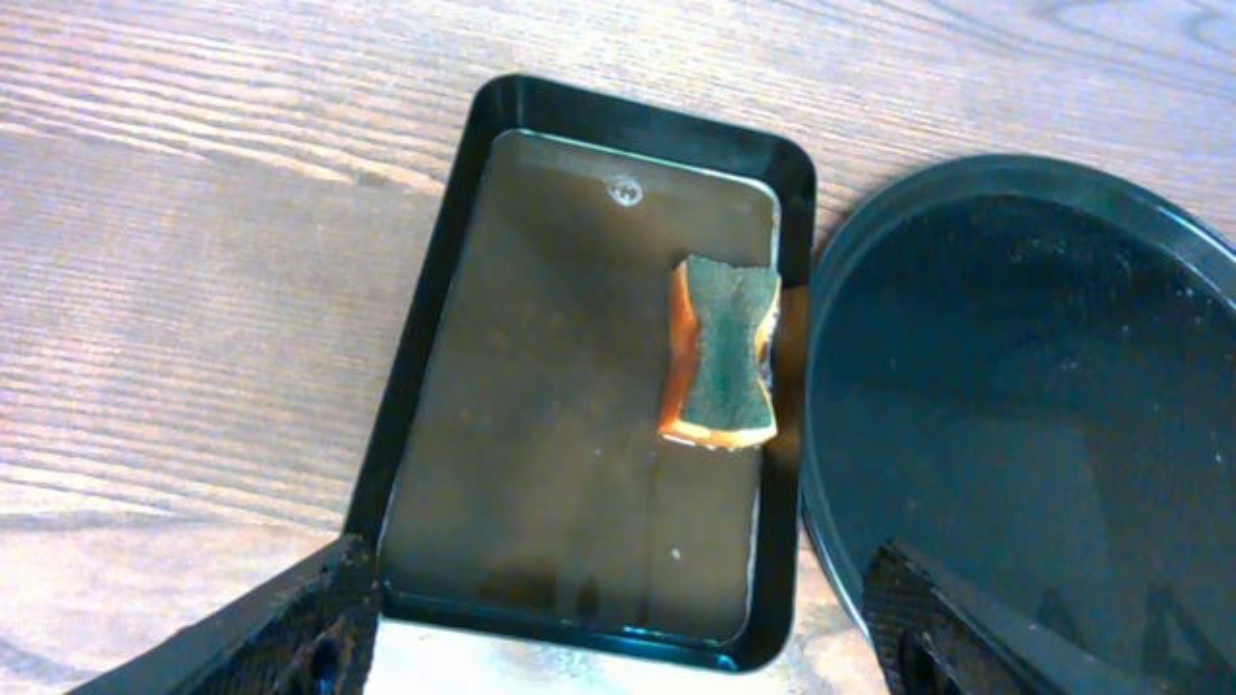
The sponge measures 4.8 cm across.
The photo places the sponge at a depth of 31.9 cm.
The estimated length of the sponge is 9.2 cm.
